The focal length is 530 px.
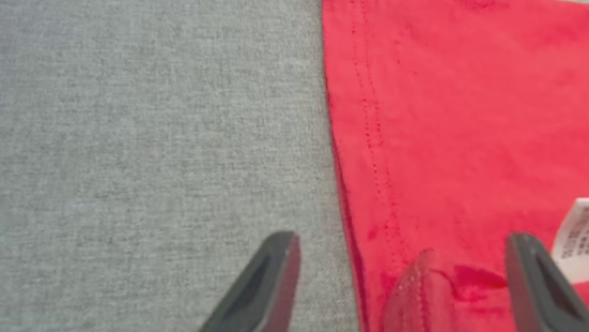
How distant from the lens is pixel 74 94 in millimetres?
187

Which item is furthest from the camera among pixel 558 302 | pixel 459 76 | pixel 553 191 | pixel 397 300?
pixel 459 76

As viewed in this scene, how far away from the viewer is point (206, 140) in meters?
0.178

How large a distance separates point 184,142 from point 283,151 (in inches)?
1.24

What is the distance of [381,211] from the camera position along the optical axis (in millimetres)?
159

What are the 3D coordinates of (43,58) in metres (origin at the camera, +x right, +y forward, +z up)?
(-0.085, 0.198, 0.036)

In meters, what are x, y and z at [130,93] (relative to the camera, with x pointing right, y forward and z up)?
(-0.053, 0.189, 0.024)

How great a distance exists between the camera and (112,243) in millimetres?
152

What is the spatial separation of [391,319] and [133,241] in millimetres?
75

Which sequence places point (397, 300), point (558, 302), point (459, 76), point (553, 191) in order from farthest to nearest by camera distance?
point (459, 76) > point (553, 191) > point (397, 300) > point (558, 302)

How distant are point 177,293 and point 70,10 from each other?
13.0cm

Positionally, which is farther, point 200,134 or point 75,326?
point 200,134

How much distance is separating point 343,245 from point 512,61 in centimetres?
11.8

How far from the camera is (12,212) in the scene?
157mm

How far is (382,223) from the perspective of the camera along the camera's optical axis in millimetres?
156

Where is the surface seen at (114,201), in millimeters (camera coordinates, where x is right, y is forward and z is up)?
(-51, 161, -11)

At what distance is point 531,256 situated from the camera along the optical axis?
8.8cm

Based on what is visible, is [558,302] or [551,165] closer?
[558,302]

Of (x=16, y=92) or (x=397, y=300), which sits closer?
(x=397, y=300)

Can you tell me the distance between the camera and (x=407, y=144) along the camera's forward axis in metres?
0.178

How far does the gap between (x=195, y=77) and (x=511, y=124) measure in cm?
11.7

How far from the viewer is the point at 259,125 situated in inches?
7.21

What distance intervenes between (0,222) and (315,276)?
87 millimetres
